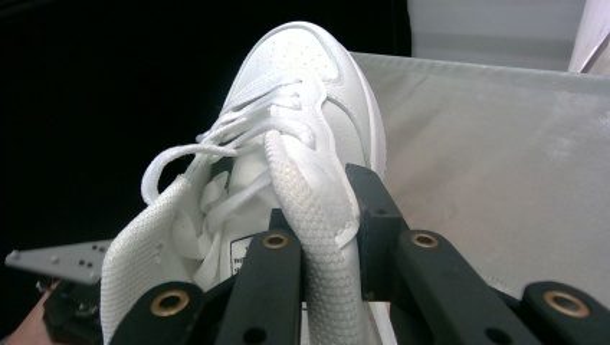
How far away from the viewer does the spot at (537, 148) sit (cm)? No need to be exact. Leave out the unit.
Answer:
25
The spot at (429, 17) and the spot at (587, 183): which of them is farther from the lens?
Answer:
spot at (429, 17)
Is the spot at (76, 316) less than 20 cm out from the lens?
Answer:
No.
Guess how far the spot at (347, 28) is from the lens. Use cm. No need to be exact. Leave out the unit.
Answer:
139
